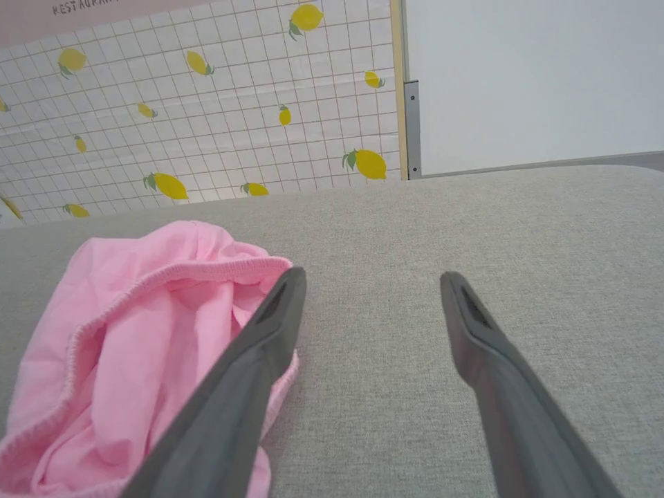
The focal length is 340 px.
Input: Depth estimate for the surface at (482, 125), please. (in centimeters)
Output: Roughly 99.5 cm.
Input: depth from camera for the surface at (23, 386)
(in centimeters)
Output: Roughly 18.0 cm.
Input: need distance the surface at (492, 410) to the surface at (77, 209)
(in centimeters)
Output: Roughly 134.3 cm.
